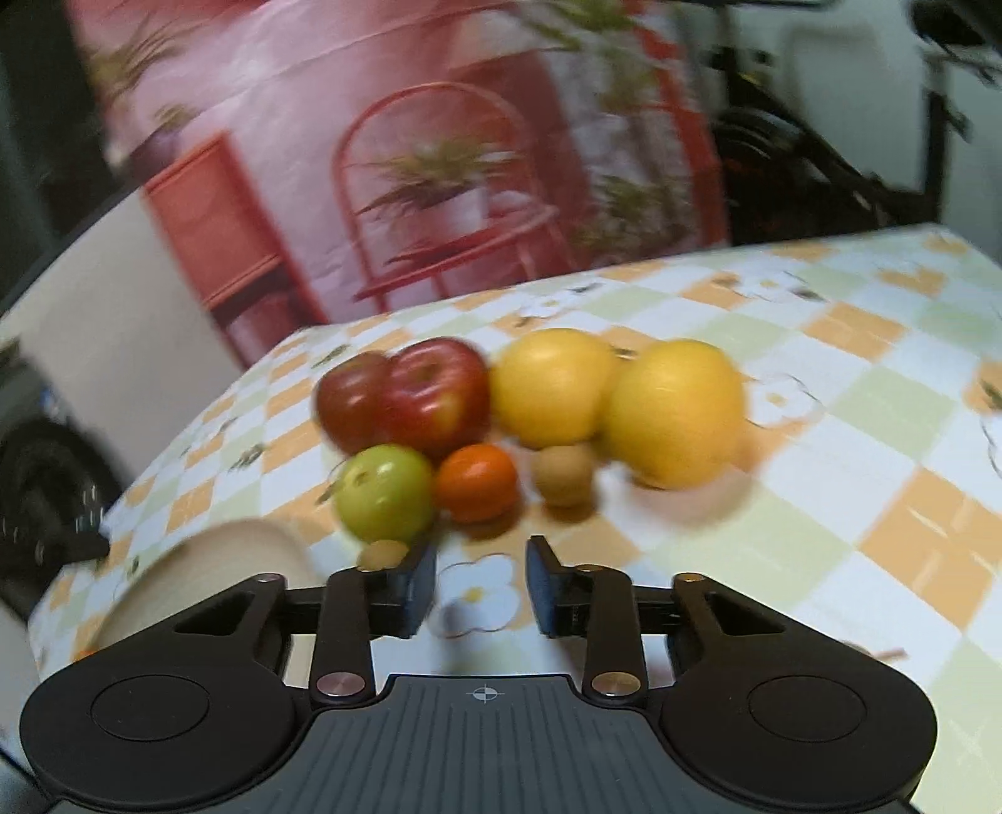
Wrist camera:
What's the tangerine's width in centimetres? 3.6 centimeters or so.
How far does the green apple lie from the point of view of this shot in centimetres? Somewhere near 18.7 centimeters.
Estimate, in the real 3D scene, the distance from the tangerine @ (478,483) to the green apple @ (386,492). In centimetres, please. Around 3.8 centimeters, point to point.
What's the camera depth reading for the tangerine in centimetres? It's roughly 18.8 centimeters from the lens.
